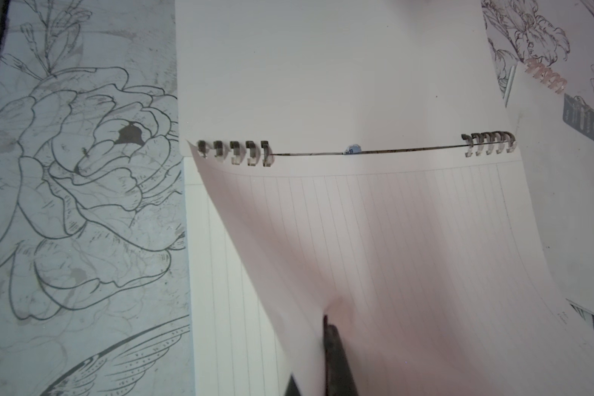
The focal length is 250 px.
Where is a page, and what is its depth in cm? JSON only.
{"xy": [319, 63], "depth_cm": 19.0}
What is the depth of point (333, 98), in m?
0.187
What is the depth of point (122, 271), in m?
0.147
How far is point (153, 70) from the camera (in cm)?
17.2
